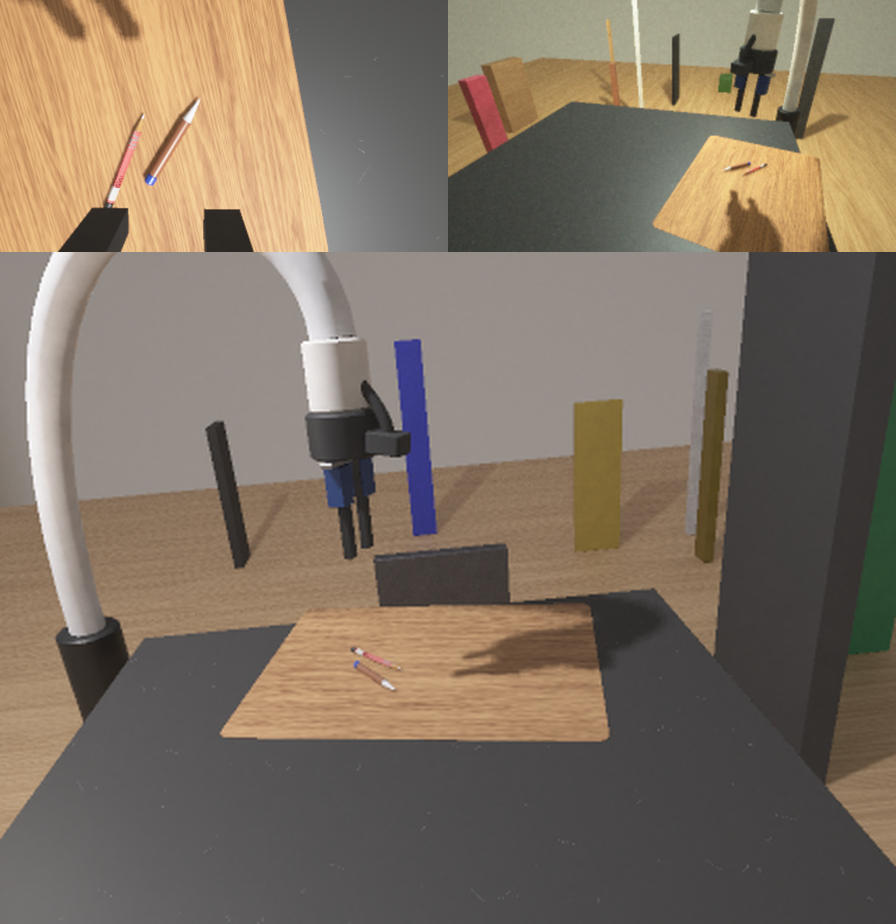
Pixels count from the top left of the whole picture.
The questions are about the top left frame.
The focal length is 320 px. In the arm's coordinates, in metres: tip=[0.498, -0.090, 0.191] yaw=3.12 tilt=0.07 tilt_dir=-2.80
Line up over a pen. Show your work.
Pen: pixel (170, 146)
Going straight down, the gripper lands at: (170, 141)
Gap right in the image ≈ -0.001 m
Gap up in the image ≈ -0.005 m
Image right, in the arm's axes = (cos(yaw), sin(yaw)) = (cos(3.12), sin(3.12)) = (-1.000, 0.022)
Image up, in the arm's axes = (-sin(yaw), cos(yaw)) = (-0.022, -1.000)
Move = gap right × image right + gap up × image up = -0.001 × (-1.000, 0.022) + (-0.005) × (-0.022, -1.000) = (0.001, 0.005) m
Target = tip + move = (0.498, -0.090) + (0.001, 0.005) = (0.499, -0.085) m
Length of the move = √(0.001² + 0.005²) = 0.005 m
Already lined up (within 0.02 m)? 0.005 < 0.02, so yes
